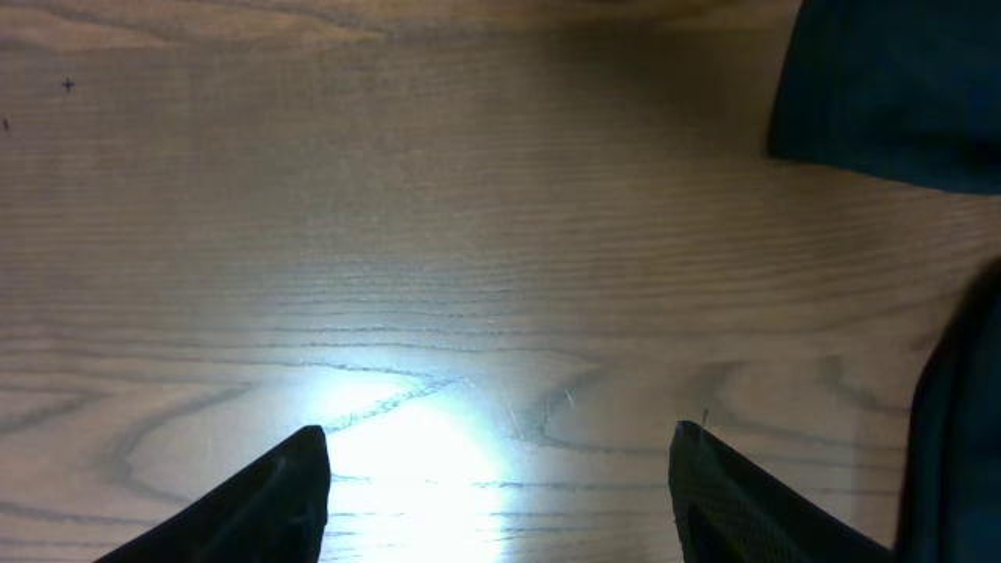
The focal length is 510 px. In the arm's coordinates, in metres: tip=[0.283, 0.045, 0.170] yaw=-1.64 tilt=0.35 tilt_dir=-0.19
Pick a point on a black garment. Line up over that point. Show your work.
Black garment: pixel (892, 78)
Going straight down, the gripper lands at: (482, 315)
Gap right in the picture ~ 0.209 m
Gap up in the picture ~ 0.126 m
Picture right, in the arm's axes = (cos(yaw), sin(yaw)) = (cos(-1.64), sin(-1.64)) = (-0.069, -0.998)
Picture up, in the arm's axes = (-sin(yaw), cos(yaw)) = (0.998, -0.069)
Move = gap right * picture right + gap up * picture up = 0.209 * (-0.069, -0.998) + 0.126 * (0.998, -0.069) = (0.111, -0.217) m
New position = tip + move = (0.283, 0.045) + (0.111, -0.217) = (0.394, -0.172) m
Length of the move = sqrt(0.111**2 + (-0.217)**2) = 0.244 m
Already lined up (within 0.02 m)? 0.244 >= 0.02, so no
